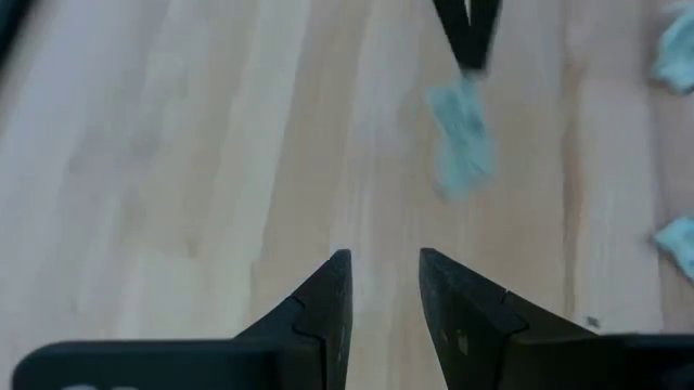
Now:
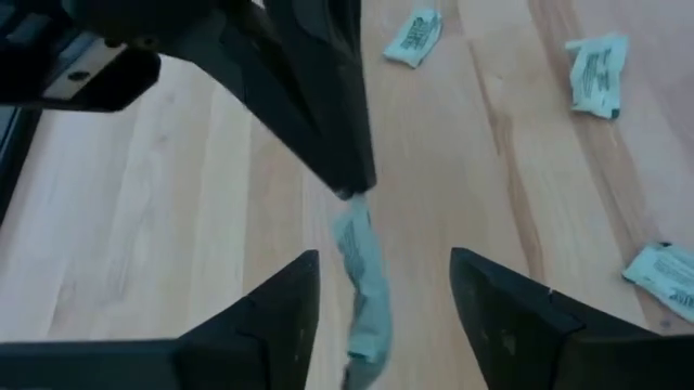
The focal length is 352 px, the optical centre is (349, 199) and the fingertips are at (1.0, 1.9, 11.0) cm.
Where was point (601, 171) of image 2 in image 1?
[660, 142]
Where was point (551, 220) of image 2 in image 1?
[598, 176]
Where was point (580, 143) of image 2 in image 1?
[648, 111]
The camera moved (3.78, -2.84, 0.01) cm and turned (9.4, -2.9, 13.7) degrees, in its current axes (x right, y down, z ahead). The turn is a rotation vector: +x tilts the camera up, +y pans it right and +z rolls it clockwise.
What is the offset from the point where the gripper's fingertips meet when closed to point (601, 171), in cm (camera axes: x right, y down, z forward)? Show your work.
In image 1: (660, 142)
Lens distortion: small
With the camera's turn undone = (660, 142) rotated by (-9.4, 2.9, -13.7) degrees = (667, 124)
Parallax in x = 667 - 601 = 66 px
Pixels from centre = 667 - 349 = 318 px
Depth = (focal length × move right - pixels from centre × move ahead) / parallax = (352 × 3.78 - 318 × 0.01) / 66 = (1330.56 - 3.18) / 66 = 1327.38 / 66 = 20.1 cm
Right of the camera = (x - centre x) × depth / focal length = (601 - 349) × 20.1 / 352 = 14.4 cm
Down from the camera = (y - centre y) × depth / focal length = (171 - 199) × 20.1 / 352 = -1.6 cm
From the fingertips = (right, down, depth) - fingertips = (14.4, -1.6, 20.1) - (1.0, 1.9, 11.0) = (13.4, -3.5, 9.1) cm
Between the fingers? no
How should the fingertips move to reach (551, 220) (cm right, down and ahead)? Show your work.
In image 1: (598, 176)
Lens distortion: small
With the camera's turn undone = (598, 176) rotated by (-9.4, 2.9, -13.7) degrees = (616, 171)
Parallax in x = 616 - 551 = 65 px
Pixels from centre = 616 - 349 = 267 px
Depth = (focal length × move right - pixels from centre × move ahead) / parallax = (352 × 3.78 - 267 × 0.01) / 65 = (1330.56 - 2.67) / 65 = 1327.89 / 65 = 20.4 cm
Right of the camera = (x - centre x) × depth / focal length = (551 - 349) × 20.4 / 352 = 11.7 cm
Down from the camera = (y - centre y) × depth / focal length = (220 - 199) × 20.4 / 352 = 1.2 cm
From the fingertips = (right, down, depth) - fingertips = (11.7, 1.2, 20.4) - (1.0, 1.9, 11.0) = (10.7, -0.7, 9.4) cm
Between the fingers? no
